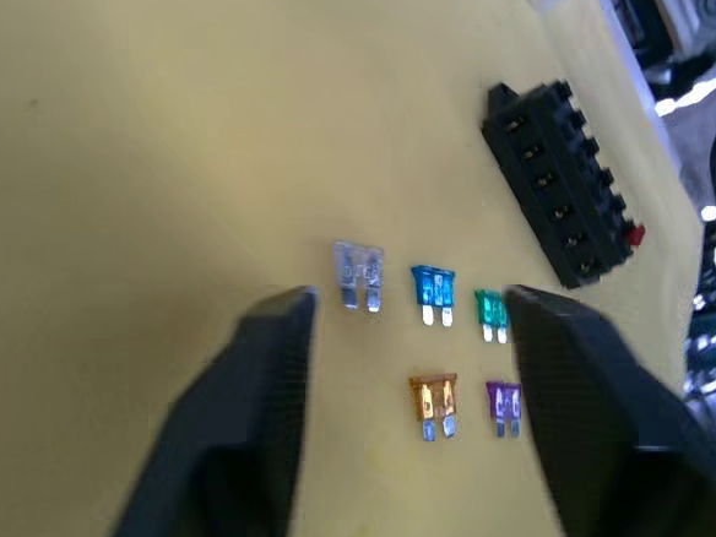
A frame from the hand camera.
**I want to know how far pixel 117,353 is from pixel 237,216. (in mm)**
I'd say 41 mm.

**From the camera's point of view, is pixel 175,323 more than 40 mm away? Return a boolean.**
true

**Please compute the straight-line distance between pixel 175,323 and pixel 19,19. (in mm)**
I get 66 mm.

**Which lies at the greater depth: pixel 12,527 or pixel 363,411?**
Pixel 363,411 lies farther out.

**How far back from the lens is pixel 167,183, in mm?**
That's 103 mm.

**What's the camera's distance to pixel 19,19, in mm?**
Depth: 93 mm.

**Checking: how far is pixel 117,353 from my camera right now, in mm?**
Somewhere near 86 mm.

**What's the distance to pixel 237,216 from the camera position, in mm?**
I'd estimate 113 mm.

